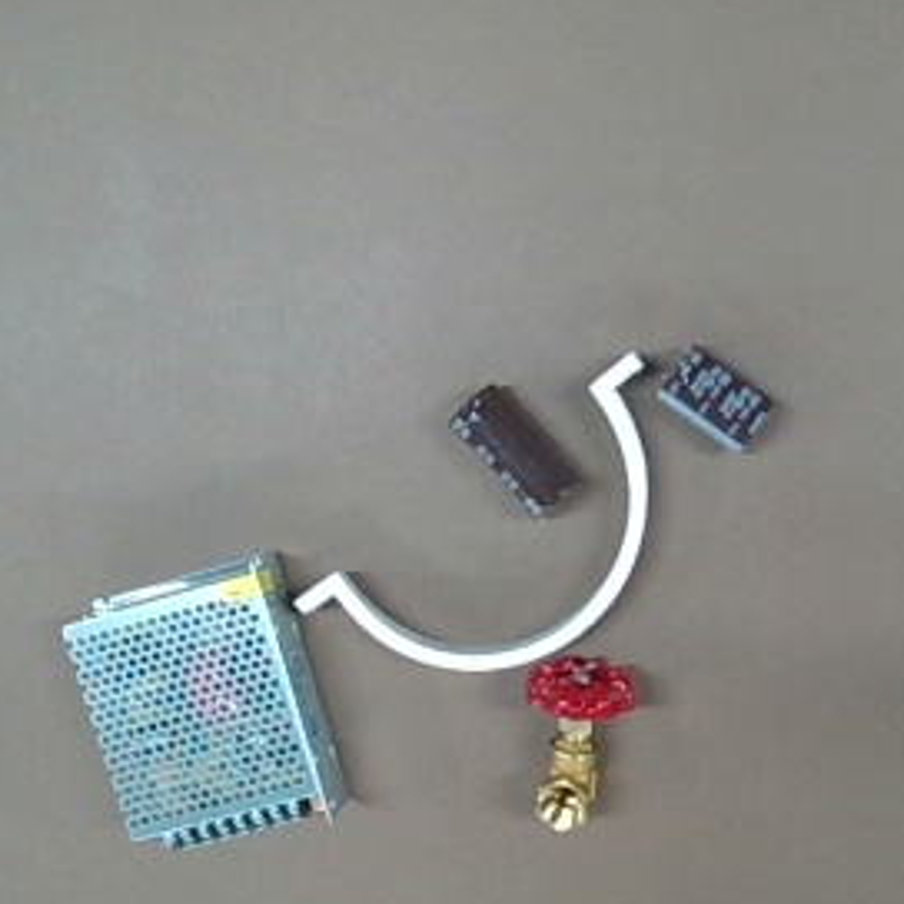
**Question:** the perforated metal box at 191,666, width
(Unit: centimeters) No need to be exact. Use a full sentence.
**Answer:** In reality, the perforated metal box at 191,666 is 10cm wide.

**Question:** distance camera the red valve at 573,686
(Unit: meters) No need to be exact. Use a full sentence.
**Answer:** From the viewpoint of this photo, the red valve at 573,686 is 0.59m away.

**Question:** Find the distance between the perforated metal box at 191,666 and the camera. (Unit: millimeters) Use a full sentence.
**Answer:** The perforated metal box at 191,666 lies at roughly 599mm from the camera.

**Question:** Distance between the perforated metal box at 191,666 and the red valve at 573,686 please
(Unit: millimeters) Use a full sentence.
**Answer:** The estimated distance from the red valve at 573,686 to the perforated metal box at 191,666 is 178mm.

